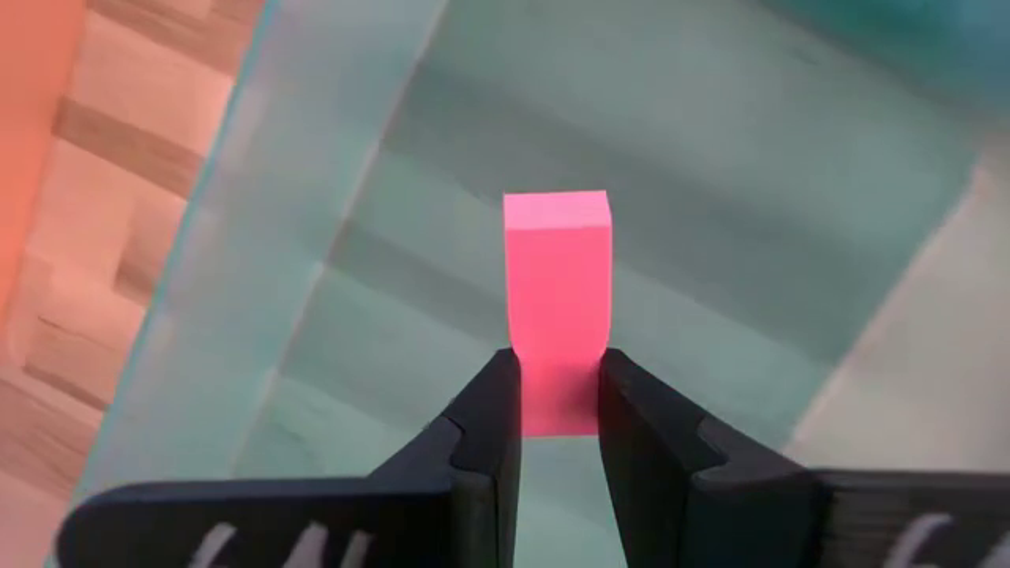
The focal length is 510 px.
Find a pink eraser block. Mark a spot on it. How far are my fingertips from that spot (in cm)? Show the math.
Where the fingertips would meet: at (565, 372), depth: about 10.9 cm
Pink eraser block: at (556, 221), depth: about 9.1 cm
Forward = object depth - fingertip depth = 9.1 - 10.9 = -1.8 cm
Right of the fingertips: about -0.3 cm
Down from the fingertips: about -3.0 cm
Straight-line distance = sqrt(forward^2 + right^2 + down^2) = sqrt((-1.8)^2 + (-0.3)^2 + (-3.0)^2) = 3.5 cm
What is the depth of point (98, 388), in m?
0.191
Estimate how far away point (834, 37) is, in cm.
14.9
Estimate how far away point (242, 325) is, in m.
0.182
